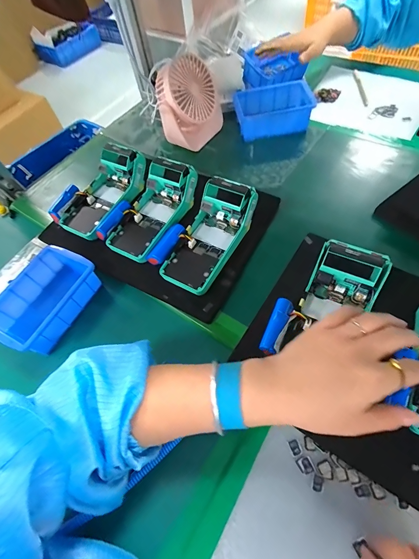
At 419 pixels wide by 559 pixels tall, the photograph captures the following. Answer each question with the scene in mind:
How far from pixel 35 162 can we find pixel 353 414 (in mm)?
1007

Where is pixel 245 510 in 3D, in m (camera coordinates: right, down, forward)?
(0.037, 0.233, 0.287)

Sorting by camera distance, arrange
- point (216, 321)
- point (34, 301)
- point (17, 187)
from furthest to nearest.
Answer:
1. point (17, 187)
2. point (34, 301)
3. point (216, 321)

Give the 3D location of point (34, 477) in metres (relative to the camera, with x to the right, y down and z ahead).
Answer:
(-0.119, 0.134, 0.193)

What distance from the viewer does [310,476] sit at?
29.3 cm

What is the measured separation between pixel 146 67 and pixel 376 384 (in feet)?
2.693

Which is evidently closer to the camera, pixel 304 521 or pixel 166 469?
pixel 304 521

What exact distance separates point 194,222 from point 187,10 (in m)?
0.504

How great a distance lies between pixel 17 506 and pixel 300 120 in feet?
2.130

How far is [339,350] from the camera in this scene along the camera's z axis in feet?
0.771

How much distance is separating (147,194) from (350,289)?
342 mm

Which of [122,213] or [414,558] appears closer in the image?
[414,558]

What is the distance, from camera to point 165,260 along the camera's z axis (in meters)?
0.405

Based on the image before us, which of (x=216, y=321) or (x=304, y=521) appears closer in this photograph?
(x=304, y=521)

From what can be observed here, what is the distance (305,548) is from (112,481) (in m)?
0.191

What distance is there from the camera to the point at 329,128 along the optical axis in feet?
1.788

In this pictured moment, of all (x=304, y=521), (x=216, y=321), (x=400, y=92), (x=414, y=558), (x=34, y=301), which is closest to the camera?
(x=414, y=558)

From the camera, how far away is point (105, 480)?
0.858 ft

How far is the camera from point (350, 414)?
225 millimetres

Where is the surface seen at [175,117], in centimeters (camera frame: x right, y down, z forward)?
(-6.2, -28.9, 50.9)

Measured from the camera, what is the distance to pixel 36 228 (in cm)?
55.8

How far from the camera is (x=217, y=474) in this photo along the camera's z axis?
307mm

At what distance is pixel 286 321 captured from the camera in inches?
12.99
